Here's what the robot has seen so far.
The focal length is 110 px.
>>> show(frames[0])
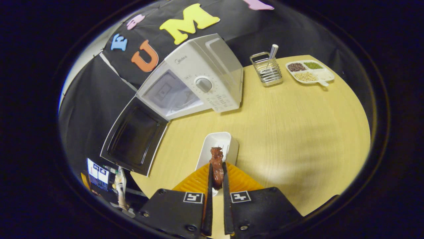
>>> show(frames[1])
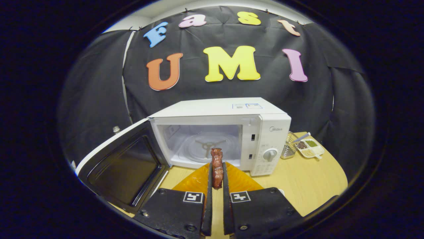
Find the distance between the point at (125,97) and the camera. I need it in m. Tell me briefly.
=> 0.617 metres from the camera.
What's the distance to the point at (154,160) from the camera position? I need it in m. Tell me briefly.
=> Roughly 0.307 metres.
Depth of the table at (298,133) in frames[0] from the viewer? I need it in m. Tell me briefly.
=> Around 0.167 metres.
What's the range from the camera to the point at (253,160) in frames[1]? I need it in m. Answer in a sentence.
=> The camera is 0.298 metres from the point at (253,160) in frames[1].
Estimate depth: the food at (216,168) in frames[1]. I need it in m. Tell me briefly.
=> 0.122 metres or so.
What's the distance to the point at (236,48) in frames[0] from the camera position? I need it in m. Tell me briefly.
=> Depth: 0.452 metres.
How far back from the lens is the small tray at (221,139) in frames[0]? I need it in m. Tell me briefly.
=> Around 0.243 metres.
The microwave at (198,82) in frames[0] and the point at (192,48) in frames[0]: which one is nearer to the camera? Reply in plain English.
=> The point at (192,48) in frames[0], by the look of it.
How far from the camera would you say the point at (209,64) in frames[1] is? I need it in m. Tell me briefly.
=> Close to 0.610 metres.
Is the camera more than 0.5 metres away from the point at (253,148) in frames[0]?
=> no
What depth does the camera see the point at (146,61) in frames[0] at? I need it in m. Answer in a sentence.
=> It's roughly 0.602 metres from the lens.
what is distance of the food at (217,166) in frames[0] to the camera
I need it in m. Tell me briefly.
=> Approximately 0.124 metres.
